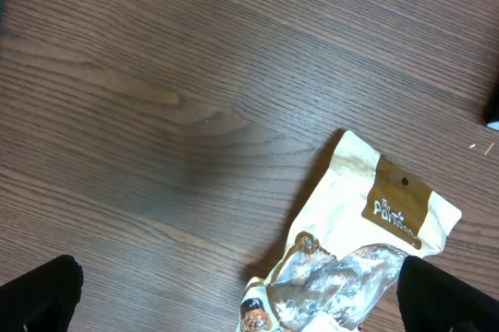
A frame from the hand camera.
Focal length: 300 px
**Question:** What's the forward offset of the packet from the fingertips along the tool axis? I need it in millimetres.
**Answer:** 147 millimeters.

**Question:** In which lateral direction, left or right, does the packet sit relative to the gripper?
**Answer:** Right.

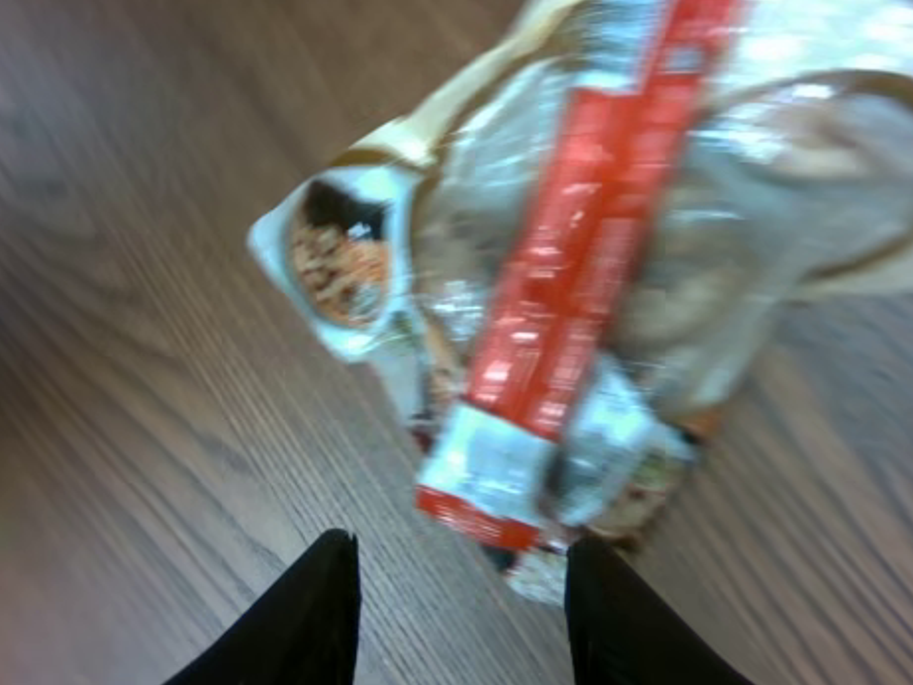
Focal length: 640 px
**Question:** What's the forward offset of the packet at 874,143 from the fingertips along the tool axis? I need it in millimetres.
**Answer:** 79 millimeters.

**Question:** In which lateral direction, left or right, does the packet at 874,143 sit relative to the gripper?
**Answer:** Right.

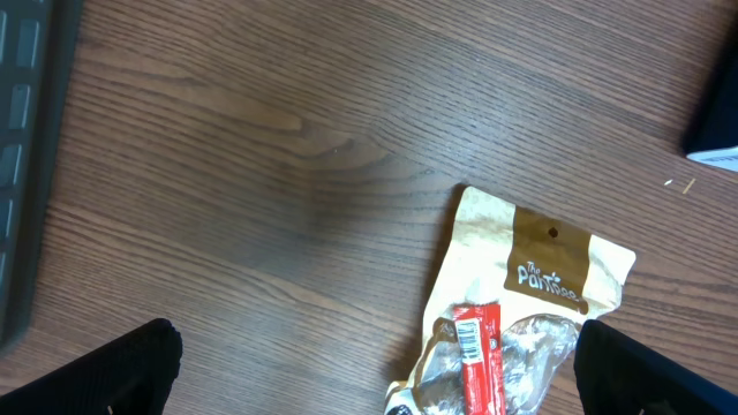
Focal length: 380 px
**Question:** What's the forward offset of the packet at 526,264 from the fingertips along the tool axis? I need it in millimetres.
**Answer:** 149 millimeters.

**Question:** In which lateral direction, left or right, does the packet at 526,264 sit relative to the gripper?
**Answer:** Right.

